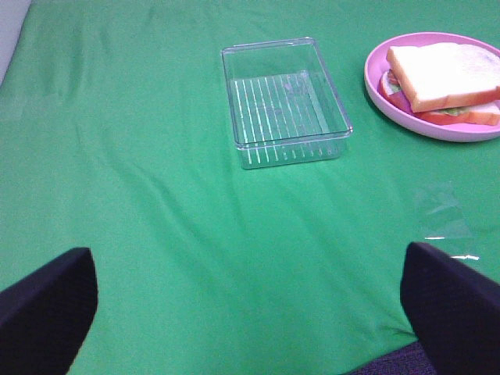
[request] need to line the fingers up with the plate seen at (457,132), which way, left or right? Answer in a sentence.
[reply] Relative to the gripper, the plate seen at (457,132) is on the right.
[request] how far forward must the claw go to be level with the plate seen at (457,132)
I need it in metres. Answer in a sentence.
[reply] The forward offset of the plate seen at (457,132) from the gripper's fingertips along the gripper's axis is 0.33 m.
